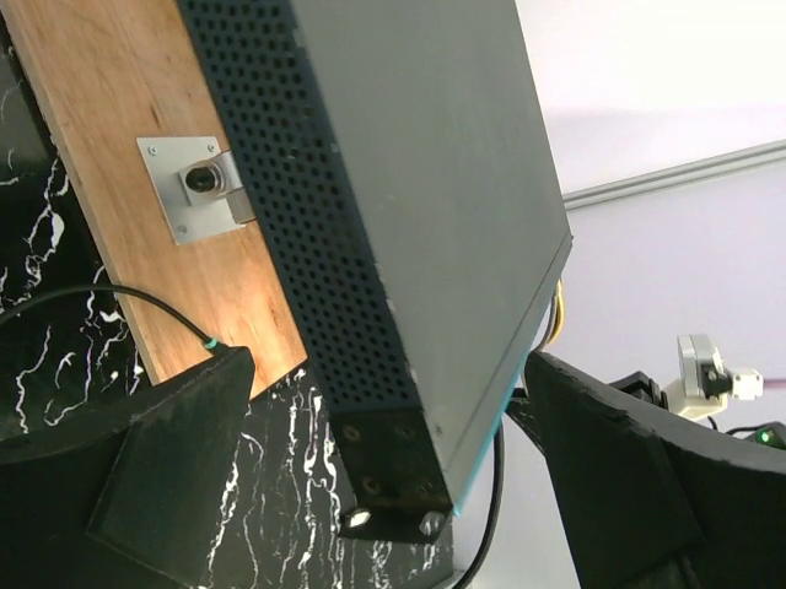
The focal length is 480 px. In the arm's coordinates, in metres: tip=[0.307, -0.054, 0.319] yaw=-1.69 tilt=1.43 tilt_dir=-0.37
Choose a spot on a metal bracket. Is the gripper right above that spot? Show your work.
Metal bracket: pixel (198, 184)
Where the gripper would land: (382, 361)
Error right in the picture ≈ 0.099 m, ignoring height (the point only appears left of the landing spot because of the viewpoint)
Error up in the picture ≈ 0.226 m
Picture right, in the arm's axes = (cos(yaw), sin(yaw)) = (cos(-1.69), sin(-1.69)) = (-0.119, -0.993)
Picture up, in the arm's axes = (-sin(yaw), cos(yaw)) = (0.993, -0.119)
Move = error right × picture right + error up × picture up = 0.099 × (-0.119, -0.993) + 0.226 × (0.993, -0.119) = (0.213, -0.125) m
Target = tip + move = (0.307, -0.054) + (0.213, -0.125) = (0.520, -0.179) m
Distance to move = √(0.213² + (-0.125)²) = 0.247 m
Lined up (within 0.02 m)? 0.247 ≥ 0.02, so no
